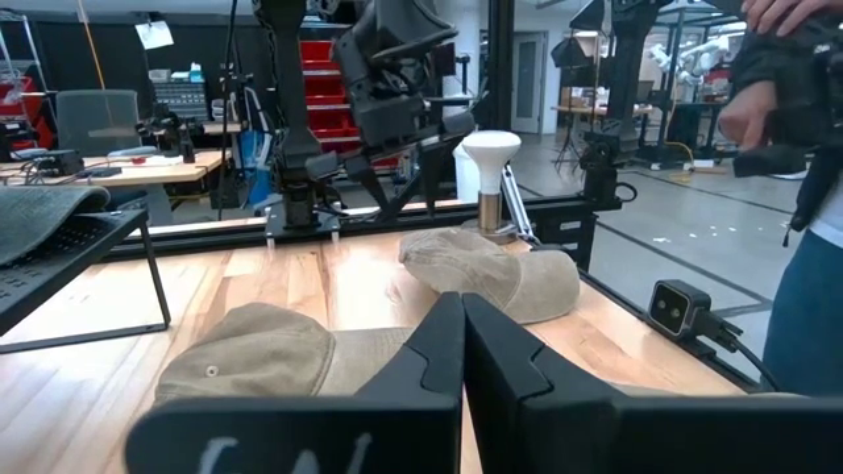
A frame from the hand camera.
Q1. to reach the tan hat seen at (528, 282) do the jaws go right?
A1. yep

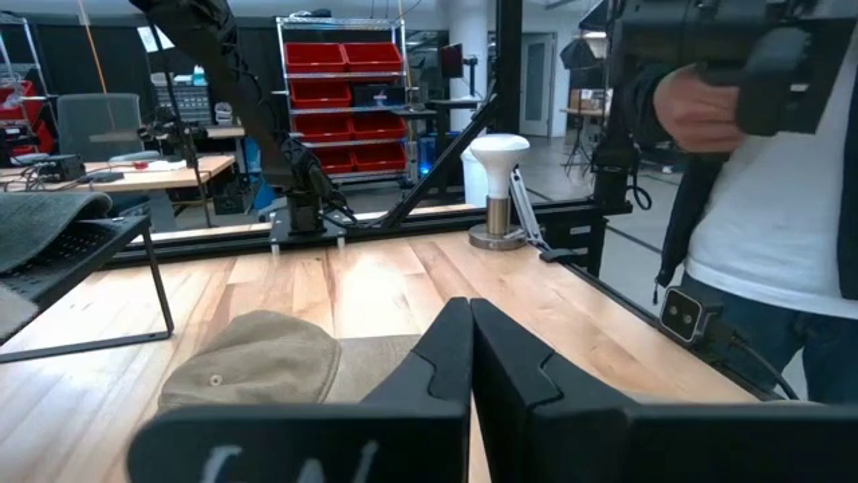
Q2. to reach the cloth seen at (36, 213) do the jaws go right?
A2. nope

